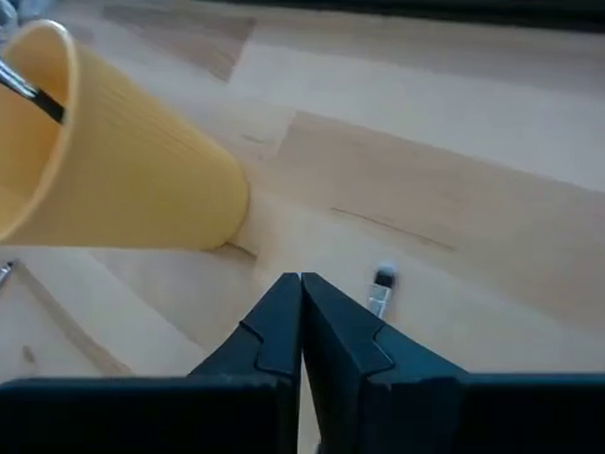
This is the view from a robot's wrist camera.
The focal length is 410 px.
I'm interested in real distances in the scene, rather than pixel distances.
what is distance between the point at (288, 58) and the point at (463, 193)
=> Around 4.5 inches.
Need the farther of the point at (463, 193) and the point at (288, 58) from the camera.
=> The point at (288, 58) lies farther out.
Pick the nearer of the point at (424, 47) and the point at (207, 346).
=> Looks like the point at (424, 47).
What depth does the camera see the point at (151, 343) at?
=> It's roughly 8.8 inches from the lens.
